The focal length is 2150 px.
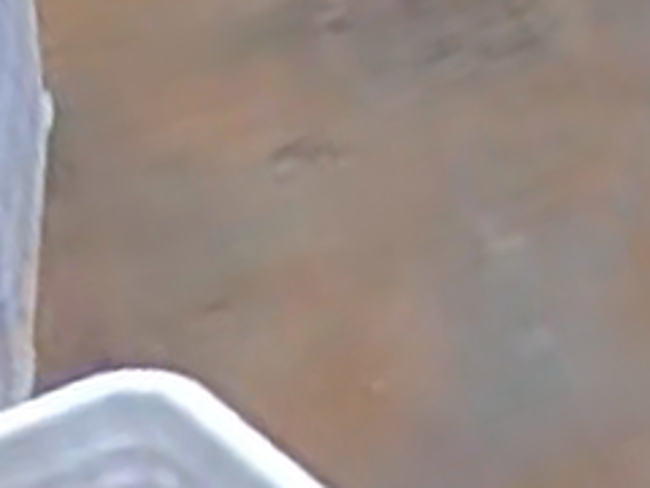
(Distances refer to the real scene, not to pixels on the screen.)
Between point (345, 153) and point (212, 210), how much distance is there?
0.13 meters

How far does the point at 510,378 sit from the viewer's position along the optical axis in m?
1.50

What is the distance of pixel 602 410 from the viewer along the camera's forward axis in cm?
147.4

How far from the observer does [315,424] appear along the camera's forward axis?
153.9 centimetres

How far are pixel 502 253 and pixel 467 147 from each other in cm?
20.3

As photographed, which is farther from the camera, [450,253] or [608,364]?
[450,253]

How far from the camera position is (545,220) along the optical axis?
1.67 metres

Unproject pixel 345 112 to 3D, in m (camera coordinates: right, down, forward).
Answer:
(0.017, -0.113, 1.857)

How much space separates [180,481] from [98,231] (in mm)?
777

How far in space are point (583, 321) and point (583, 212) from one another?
0.17m

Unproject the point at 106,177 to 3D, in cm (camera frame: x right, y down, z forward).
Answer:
(-18.1, -5.5, 178.1)

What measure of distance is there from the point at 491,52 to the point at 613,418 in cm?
64.5

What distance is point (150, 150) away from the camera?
1.78m

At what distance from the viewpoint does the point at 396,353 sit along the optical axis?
59.91 inches

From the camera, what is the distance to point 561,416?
4.872 ft

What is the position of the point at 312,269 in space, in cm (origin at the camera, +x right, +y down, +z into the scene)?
(-0.9, 1.8, 152.8)

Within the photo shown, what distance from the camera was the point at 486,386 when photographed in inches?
58.89

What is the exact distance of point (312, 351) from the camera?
1.54 metres

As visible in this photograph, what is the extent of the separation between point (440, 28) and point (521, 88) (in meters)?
0.14
